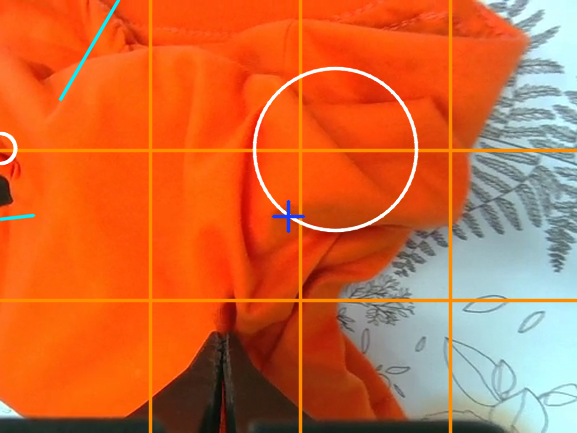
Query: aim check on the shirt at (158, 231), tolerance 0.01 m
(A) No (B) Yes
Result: A
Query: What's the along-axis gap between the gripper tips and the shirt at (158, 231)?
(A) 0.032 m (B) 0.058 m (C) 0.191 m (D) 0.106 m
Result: A
